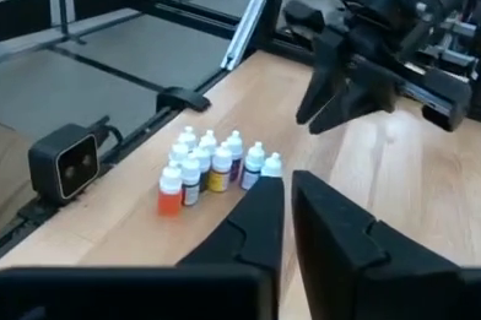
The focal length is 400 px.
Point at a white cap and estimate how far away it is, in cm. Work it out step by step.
Pixel: (171, 172)
Edge pixels: (170, 161), (170, 194)
Span in the image = 194 − 161 = 33 px
Physical span ≈ 2.6 cm
Depth = focal length × physical span ÷ span in the image = 400 × 2.6 ÷ 33 = 31.5 cm
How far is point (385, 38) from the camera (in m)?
0.32
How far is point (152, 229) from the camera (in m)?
0.31
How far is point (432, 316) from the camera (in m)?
0.04
